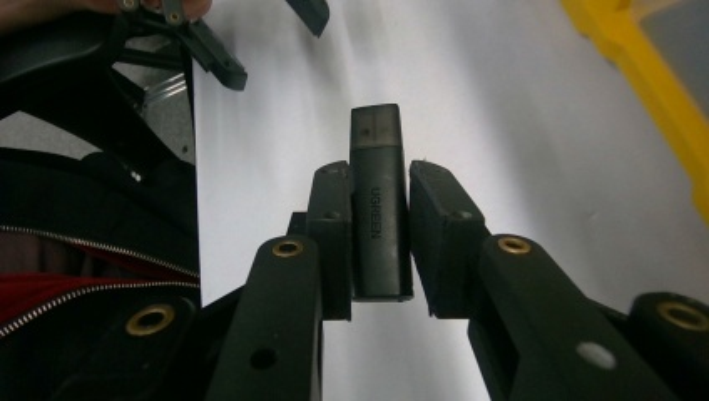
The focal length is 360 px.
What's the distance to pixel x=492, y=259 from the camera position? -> 7.0 cm, roughly.
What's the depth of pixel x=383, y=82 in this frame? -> Approximately 26.2 cm.
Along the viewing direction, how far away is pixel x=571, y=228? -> Maybe 19.2 cm.
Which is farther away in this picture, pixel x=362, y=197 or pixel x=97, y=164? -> Pixel x=97, y=164 is further.
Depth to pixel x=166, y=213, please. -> Looks like 30.3 cm.
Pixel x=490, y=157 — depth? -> 21.8 cm from the camera.
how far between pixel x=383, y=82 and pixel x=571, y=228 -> That's roughly 15.4 cm.
